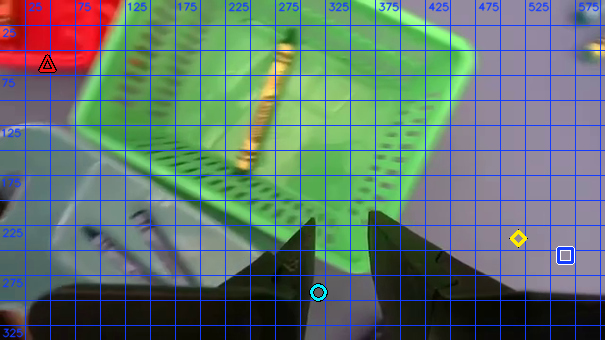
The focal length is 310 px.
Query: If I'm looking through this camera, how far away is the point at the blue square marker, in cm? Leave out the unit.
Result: 19.0
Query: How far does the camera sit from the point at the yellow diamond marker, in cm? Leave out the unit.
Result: 19.0
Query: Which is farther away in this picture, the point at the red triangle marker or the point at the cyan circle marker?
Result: point at the cyan circle marker
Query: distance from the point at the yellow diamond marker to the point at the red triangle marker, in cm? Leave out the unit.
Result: 27.4
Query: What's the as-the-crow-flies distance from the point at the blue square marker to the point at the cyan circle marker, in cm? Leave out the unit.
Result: 15.7
